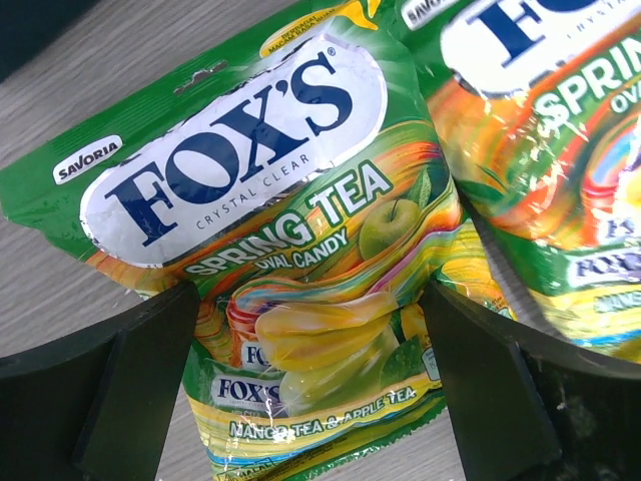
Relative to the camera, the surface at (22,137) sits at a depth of 5.7 in.
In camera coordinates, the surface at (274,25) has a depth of 4.6 in.
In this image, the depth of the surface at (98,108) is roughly 5.6 in.
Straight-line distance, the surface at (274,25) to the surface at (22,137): 4.1 in.
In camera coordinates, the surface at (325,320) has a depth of 4.9 in.
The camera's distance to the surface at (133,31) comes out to 5.4 in.
